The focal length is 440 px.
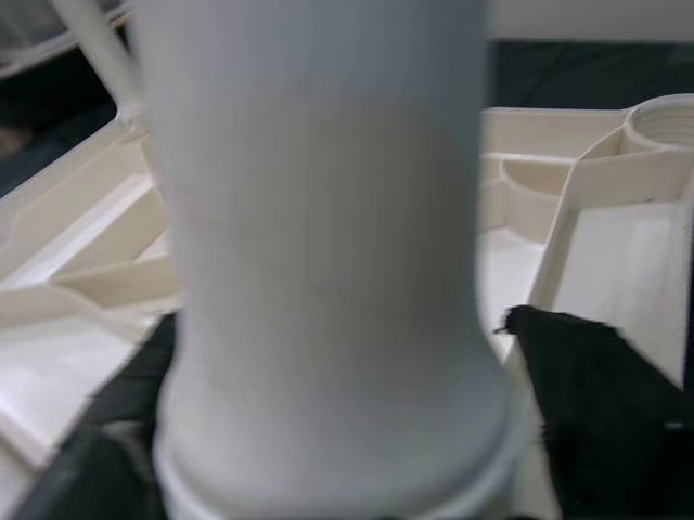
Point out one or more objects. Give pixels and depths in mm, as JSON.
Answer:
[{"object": "threaded socket", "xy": [662, 119], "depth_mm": 250}]

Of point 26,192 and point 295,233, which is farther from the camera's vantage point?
point 26,192

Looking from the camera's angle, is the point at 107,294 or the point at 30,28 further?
the point at 30,28

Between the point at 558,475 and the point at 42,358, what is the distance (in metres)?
0.311

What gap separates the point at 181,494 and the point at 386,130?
0.059m

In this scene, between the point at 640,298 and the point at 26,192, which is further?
the point at 26,192

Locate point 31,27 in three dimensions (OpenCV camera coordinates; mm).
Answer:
(-368, -265, 507)

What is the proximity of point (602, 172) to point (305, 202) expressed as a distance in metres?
0.231

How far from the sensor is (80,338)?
281 millimetres

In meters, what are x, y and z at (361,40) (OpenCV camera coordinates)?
(0.001, -0.028, 0.056)

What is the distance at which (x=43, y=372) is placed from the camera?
0.885 ft

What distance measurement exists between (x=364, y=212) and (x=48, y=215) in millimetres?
415

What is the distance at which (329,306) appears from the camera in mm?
63

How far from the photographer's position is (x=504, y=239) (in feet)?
0.811

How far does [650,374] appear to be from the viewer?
6.5cm

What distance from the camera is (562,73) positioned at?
0.356 metres

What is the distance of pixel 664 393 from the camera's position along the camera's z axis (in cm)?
6.2

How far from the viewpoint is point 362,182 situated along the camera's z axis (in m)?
0.061
